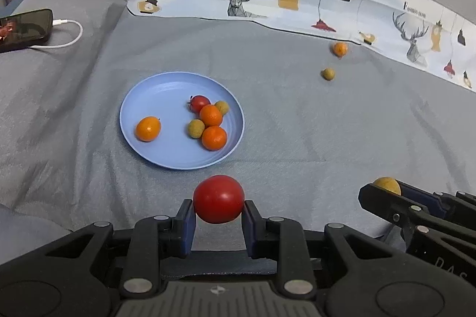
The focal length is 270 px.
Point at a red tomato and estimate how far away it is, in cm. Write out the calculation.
Location: (218, 199)
Edges: (193, 199), (244, 199)
Apparent span = 244 - 193 = 51 px
True span ≈ 2.6 cm
Depth = focal length * true span / apparent span = 270 * 2.6 / 51 = 13.8 cm
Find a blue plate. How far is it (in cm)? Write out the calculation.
Location: (161, 96)
Edges: (119, 120), (244, 120)
Apparent span = 244 - 119 = 125 px
True span ≈ 19.2 cm
Depth = focal length * true span / apparent span = 270 * 19.2 / 125 = 41.5 cm
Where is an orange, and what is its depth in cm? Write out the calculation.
Location: (214, 137)
Edges: (201, 138), (226, 138)
Apparent span = 226 - 201 = 25 px
True span ≈ 3.7 cm
Depth = focal length * true span / apparent span = 270 * 3.7 / 25 = 40.0 cm
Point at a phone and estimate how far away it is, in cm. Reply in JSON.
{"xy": [18, 31], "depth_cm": 26.6}
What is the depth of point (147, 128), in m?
0.382
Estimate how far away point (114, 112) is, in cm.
41.3
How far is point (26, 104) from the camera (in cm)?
25.6
